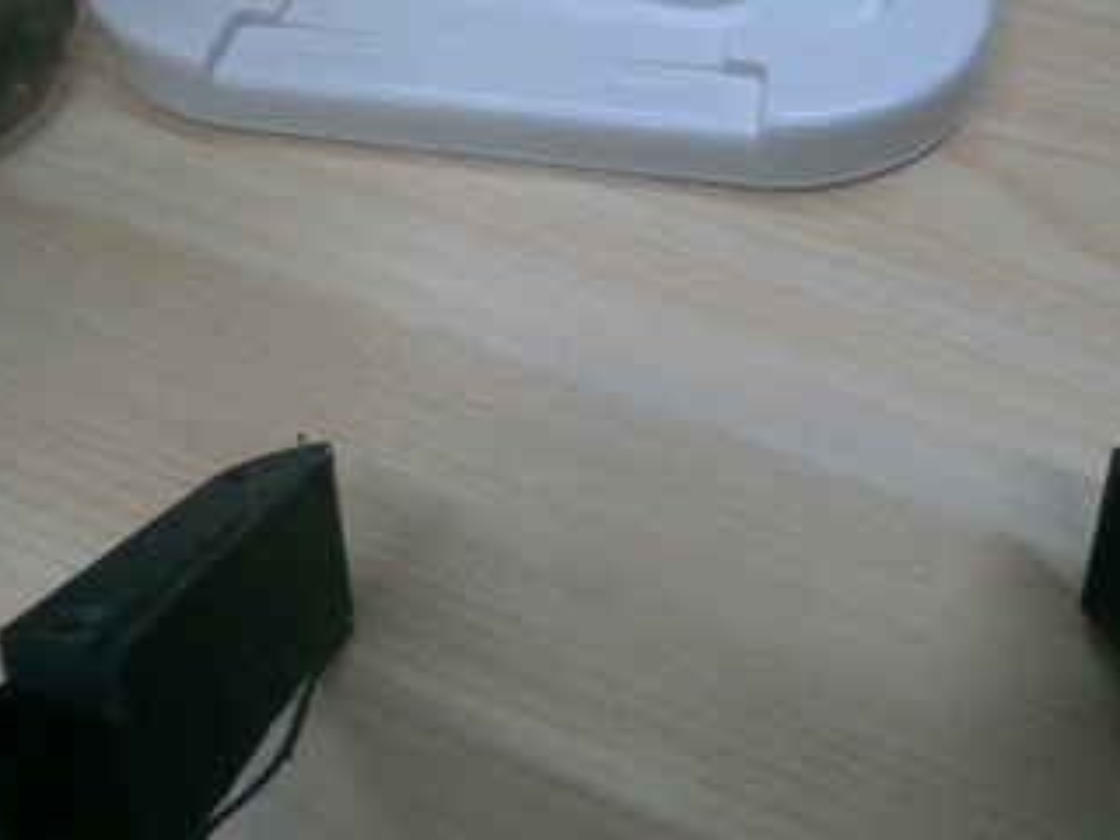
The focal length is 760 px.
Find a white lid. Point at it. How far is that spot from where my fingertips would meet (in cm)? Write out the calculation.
Where the fingertips would meet: at (706, 463), depth ≈ 11.2 cm
White lid: at (736, 92), depth ≈ 12.5 cm
Forward = object depth - fingertip depth = 12.5 - 11.2 = 1.3 cm
Right of the fingertips ≈ 0.6 cm
Down from the fingertips ≈ -6.0 cm
Straight-line distance = √(forward² + right² + down²) = √(1.3² + 0.6² + (-6.0)²) = 6.2 cm
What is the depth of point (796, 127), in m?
0.121
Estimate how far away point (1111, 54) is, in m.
0.145
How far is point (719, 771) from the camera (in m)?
0.089
